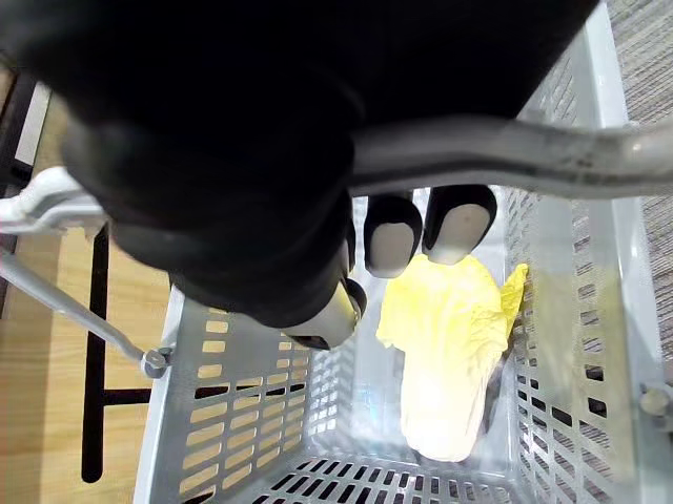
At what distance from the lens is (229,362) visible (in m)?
0.257

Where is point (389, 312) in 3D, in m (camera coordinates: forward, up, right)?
(0.306, -0.046, 0.059)

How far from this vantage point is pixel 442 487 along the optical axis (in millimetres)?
259

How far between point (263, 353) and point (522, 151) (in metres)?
0.266

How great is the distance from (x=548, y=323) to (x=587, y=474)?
8.8cm

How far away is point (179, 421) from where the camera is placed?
0.216 m

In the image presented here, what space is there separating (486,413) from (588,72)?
26.5 centimetres

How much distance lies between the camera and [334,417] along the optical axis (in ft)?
1.120

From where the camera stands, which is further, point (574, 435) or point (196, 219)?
point (574, 435)

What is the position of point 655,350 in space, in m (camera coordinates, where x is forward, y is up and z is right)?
(0.115, -0.032, 0.121)

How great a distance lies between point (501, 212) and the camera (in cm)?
30.7

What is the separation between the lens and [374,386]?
1.101ft

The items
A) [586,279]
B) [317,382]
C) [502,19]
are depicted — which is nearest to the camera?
[502,19]

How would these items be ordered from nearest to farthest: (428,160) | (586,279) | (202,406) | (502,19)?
(502,19) < (428,160) < (586,279) < (202,406)

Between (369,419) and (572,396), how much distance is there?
0.200 metres

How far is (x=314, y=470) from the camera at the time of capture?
0.286 metres

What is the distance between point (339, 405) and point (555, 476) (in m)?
0.205

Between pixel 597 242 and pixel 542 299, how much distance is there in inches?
3.34

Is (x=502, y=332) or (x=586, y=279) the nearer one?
(x=586, y=279)

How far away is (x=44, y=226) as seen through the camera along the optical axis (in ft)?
0.339

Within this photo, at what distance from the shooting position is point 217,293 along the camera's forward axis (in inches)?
2.90

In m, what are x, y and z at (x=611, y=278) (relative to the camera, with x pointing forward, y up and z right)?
(0.132, -0.006, 0.119)
